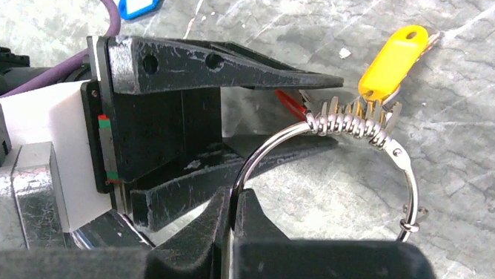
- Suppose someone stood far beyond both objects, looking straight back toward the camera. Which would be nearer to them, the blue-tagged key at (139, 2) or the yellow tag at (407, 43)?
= the blue-tagged key
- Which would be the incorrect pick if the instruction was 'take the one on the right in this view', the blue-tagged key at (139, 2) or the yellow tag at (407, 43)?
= the blue-tagged key
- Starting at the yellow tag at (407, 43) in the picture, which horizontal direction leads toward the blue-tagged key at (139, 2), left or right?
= left
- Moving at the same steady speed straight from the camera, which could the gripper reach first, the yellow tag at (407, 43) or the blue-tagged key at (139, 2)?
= the yellow tag
